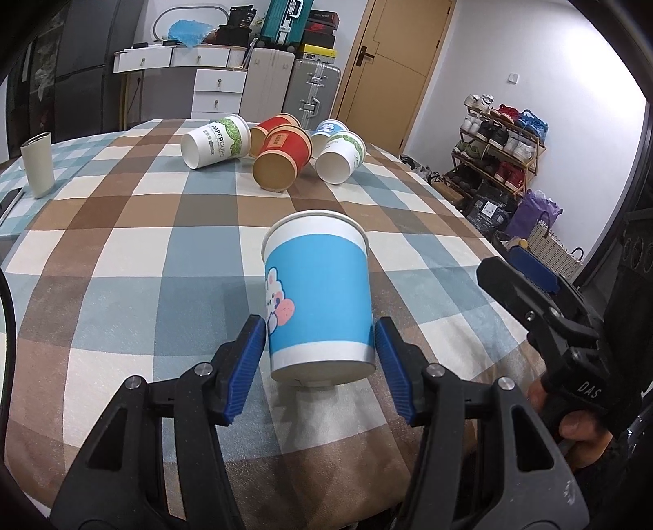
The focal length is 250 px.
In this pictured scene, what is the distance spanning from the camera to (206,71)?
1.187m

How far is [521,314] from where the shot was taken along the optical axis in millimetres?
91

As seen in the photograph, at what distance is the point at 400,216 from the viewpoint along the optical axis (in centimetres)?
34.5

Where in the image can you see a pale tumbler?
(37, 165)

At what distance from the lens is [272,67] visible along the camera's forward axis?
1307mm

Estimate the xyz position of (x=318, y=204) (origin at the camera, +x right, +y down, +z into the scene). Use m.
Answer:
(-0.003, -0.063, 0.303)

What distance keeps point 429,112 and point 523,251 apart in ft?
9.116

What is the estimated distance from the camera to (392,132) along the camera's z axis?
242.2 cm

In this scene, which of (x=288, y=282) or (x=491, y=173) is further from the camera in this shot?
(x=491, y=173)

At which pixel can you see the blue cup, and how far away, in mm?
(318, 293), 115 mm

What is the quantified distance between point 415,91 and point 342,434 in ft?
9.583

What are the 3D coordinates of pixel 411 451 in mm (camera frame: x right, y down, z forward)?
(55, 119, 110)

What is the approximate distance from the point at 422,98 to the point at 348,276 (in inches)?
115.38

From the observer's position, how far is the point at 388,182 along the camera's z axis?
454 millimetres

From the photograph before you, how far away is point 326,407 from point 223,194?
0.241 metres

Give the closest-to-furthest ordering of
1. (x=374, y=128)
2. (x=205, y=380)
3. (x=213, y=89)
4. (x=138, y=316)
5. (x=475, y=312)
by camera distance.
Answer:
(x=205, y=380)
(x=138, y=316)
(x=475, y=312)
(x=213, y=89)
(x=374, y=128)

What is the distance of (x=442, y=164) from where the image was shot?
2.164 meters

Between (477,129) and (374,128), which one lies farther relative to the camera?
(374,128)

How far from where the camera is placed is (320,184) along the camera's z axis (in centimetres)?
35.2
